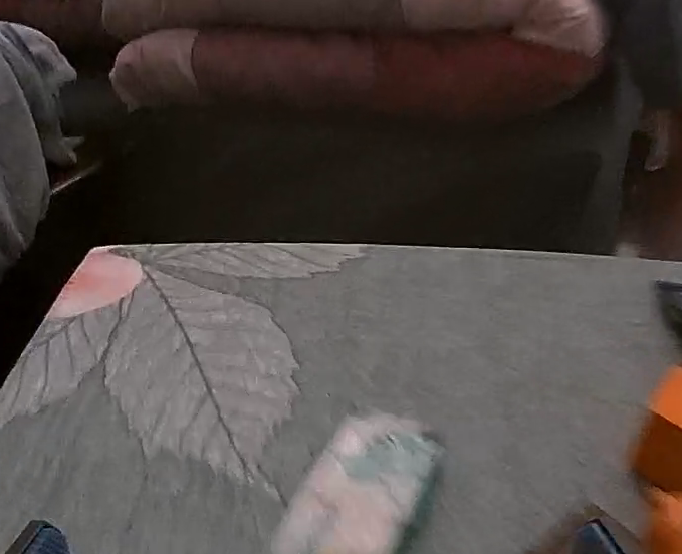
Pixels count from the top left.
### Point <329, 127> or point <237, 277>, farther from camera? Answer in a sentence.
Looking at point <329, 127> and point <237, 277>, the one further back is point <329, 127>.

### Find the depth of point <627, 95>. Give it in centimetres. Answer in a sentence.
In this image, the depth of point <627, 95> is roughly 56.7 cm.

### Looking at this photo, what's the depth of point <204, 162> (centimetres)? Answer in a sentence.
Point <204, 162> lies at roughly 70.4 cm from the camera.

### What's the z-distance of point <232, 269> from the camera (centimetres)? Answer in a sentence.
The image puts point <232, 269> at a depth of 36.7 cm.

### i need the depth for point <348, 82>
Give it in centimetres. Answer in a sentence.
Point <348, 82> sits 57.6 cm from the camera.

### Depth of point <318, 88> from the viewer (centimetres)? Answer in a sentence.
The camera sees point <318, 88> at a depth of 59.3 cm.

